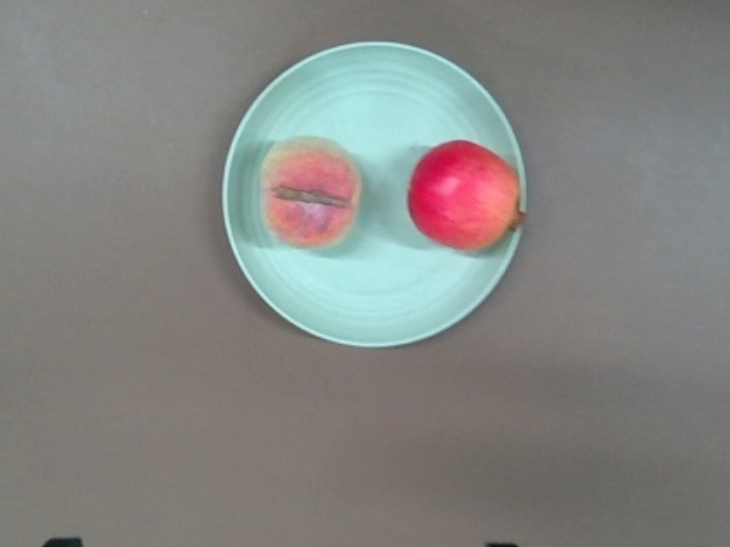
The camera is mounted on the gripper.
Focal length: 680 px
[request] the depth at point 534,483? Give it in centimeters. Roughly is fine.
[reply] About 57 cm
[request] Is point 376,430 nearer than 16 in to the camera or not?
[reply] No
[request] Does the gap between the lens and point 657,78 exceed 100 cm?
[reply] No
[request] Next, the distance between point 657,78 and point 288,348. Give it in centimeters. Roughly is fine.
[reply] About 35 cm
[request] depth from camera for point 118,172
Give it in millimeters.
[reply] About 521 mm
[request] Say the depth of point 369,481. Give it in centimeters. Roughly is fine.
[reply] About 56 cm
